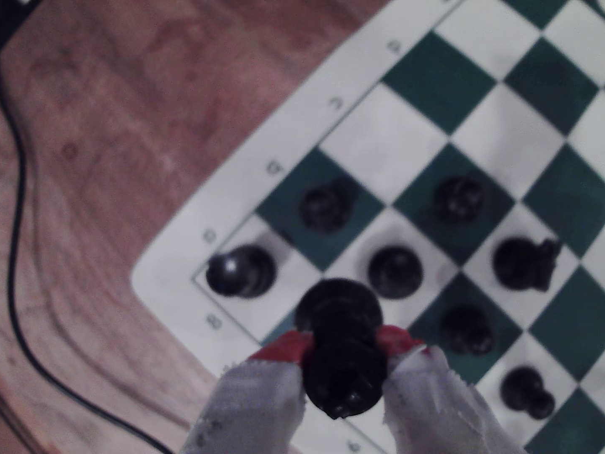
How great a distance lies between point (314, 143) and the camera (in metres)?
0.204

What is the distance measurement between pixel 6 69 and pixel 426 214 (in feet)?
0.771

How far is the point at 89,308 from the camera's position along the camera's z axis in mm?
209

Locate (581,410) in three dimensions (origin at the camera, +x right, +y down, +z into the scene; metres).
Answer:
(0.118, 0.078, 0.179)

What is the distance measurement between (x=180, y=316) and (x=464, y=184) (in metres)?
0.121

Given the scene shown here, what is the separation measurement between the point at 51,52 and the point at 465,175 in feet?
0.696

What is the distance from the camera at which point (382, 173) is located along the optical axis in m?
0.199

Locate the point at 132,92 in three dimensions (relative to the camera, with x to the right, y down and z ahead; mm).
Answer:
(-78, -61, 216)

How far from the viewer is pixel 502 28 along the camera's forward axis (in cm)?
19.8

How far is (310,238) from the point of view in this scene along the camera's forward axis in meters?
0.200

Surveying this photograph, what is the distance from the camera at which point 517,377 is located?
0.591 feet

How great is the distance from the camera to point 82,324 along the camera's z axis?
20.9cm

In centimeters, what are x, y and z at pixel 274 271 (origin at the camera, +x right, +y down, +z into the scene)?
(-1.1, 1.7, 19.7)

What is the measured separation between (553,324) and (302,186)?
11.6cm

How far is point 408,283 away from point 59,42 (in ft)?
0.687

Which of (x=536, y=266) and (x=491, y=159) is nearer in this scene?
(x=536, y=266)

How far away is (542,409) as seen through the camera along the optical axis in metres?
0.154

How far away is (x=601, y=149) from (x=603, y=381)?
3.98 inches

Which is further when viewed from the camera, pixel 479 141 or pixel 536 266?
pixel 479 141

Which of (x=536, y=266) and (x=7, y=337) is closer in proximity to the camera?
(x=536, y=266)

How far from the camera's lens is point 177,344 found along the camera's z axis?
0.666 feet
